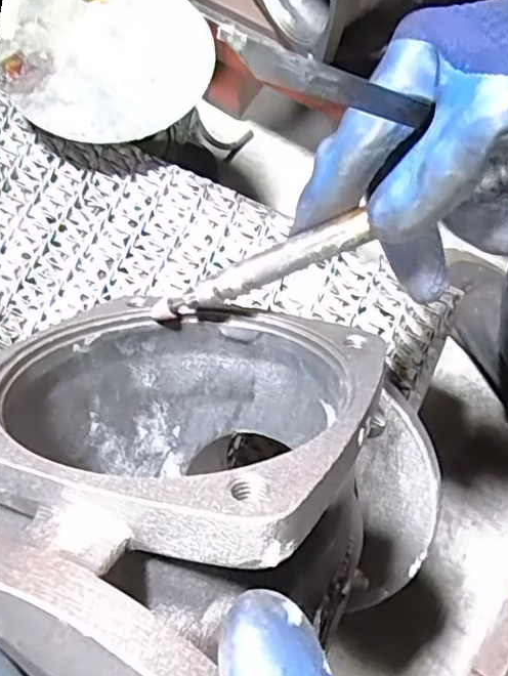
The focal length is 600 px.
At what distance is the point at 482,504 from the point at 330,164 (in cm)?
47.4

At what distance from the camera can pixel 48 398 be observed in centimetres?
27.1

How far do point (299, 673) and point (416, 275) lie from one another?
0.576 ft

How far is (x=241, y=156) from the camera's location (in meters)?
0.73

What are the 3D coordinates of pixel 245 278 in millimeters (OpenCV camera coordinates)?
(-4, -27, 277)

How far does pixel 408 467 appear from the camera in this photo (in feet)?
0.99

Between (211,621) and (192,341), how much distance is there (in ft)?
0.48

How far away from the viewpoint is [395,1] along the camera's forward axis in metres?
0.60

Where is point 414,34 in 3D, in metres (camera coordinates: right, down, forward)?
(0.061, -0.115, 0.229)

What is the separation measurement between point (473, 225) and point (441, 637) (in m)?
0.46

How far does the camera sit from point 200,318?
304 millimetres

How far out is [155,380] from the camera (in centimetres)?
31.2

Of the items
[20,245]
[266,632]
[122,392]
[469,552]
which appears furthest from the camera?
[469,552]

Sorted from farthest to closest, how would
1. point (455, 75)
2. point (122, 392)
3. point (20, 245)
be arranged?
1. point (20, 245)
2. point (122, 392)
3. point (455, 75)

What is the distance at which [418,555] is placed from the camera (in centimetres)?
32.0

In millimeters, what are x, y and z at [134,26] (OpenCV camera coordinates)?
(-97, -253, 489)

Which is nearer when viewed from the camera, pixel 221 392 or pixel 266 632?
pixel 266 632

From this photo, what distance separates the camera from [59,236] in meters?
0.47

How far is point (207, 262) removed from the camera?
0.47 metres

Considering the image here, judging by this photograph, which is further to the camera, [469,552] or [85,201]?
[469,552]

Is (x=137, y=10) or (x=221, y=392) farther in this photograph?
(x=137, y=10)

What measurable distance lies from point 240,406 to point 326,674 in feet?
0.57

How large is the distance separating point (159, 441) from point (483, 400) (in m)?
0.44
